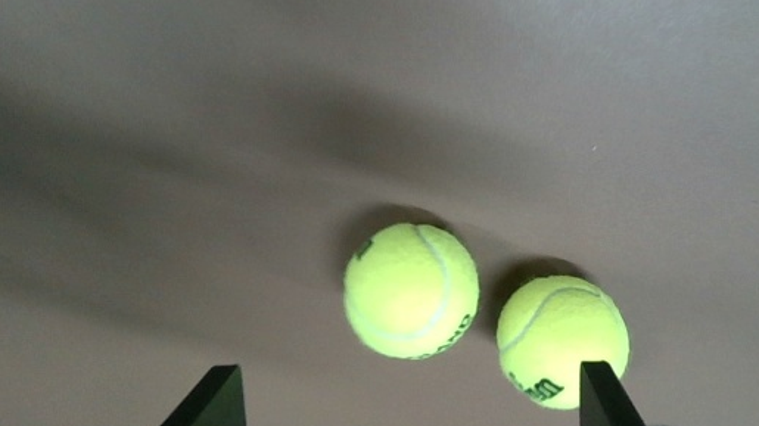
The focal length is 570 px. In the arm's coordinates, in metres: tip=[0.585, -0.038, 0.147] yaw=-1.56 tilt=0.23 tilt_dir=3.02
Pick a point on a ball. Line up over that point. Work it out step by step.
Ball: at (411, 279)
Going straight down, the gripper lands at: (434, 191)
Gap right in the image ≈ -0.008 m
Gap up in the image ≈ -0.019 m
Image right, in the arm's axes = (cos(yaw), sin(yaw)) = (cos(-1.56), sin(-1.56)) = (0.011, -1.000)
Image up, in the arm's axes = (-sin(yaw), cos(yaw)) = (1.000, 0.011)
Move = gap right · image right + gap up · image up = -0.008 · (0.011, -1.000) + (-0.019) · (1.000, 0.011) = (-0.019, 0.008) m
New position = tip + move = (0.585, -0.038) + (-0.019, 0.008) = (0.566, -0.030) m
Distance to move = √((-0.019)² + 0.008²) = 0.021 m
Already lined up (within 0.02 m)? 0.021 ≥ 0.02, so no
